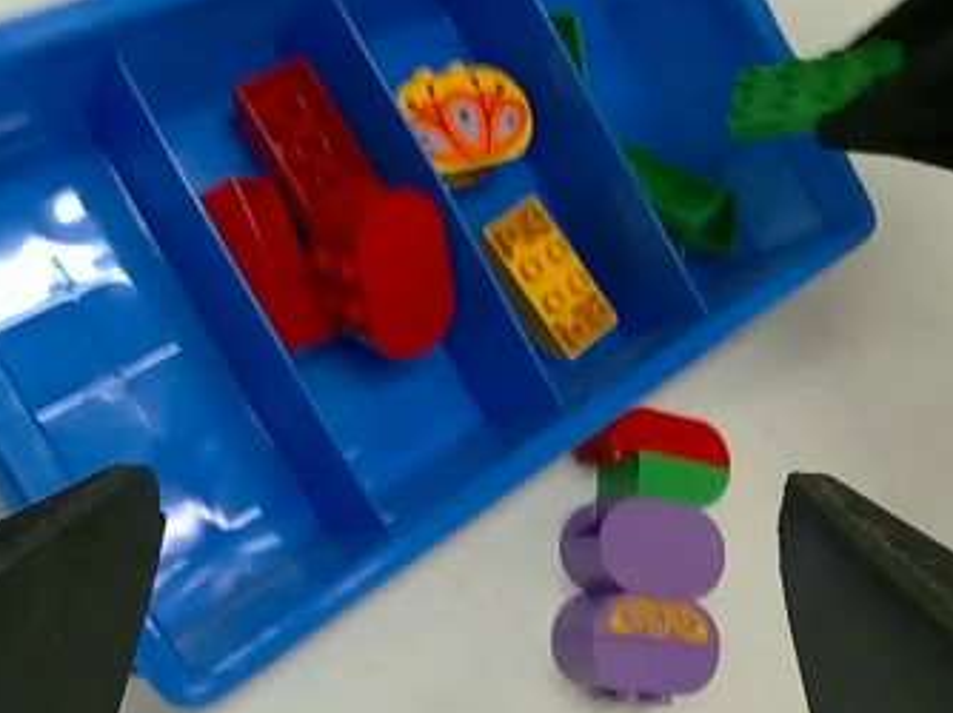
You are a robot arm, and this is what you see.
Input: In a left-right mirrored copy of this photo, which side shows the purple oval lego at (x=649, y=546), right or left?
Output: left
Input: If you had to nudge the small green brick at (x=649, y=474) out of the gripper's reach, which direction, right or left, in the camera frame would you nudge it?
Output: right
